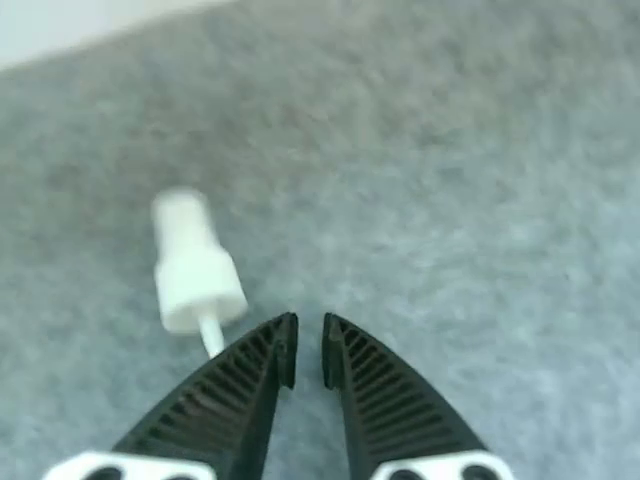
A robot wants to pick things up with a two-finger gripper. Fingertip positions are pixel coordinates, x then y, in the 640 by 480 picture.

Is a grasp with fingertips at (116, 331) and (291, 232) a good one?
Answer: Yes

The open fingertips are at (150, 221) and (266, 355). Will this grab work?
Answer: No

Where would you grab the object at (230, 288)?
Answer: [[134, 311], [266, 234]]

